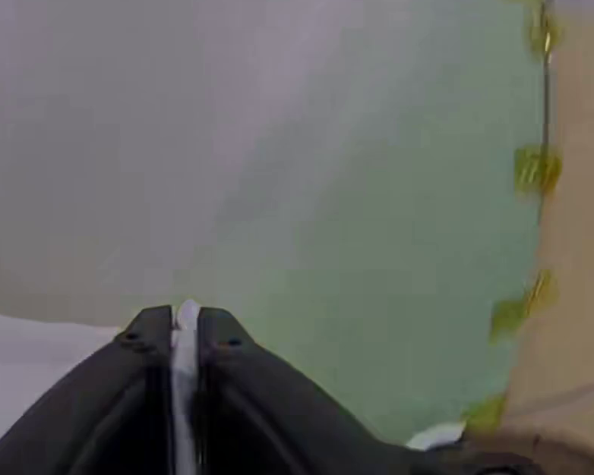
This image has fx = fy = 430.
**Is pixel (71, 113) less than 72 centimeters away from where the picture was taken? Reply YES or NO.**
YES

**Is pixel (210, 162) less than 60 centimeters from the camera? Reply YES or NO.**
YES

**What's the z-distance of pixel (361, 294) from the camera?**
50 centimeters

**checking depth order, pixel (285, 277) or pixel (512, 347) nearer the camera?**
pixel (285, 277)

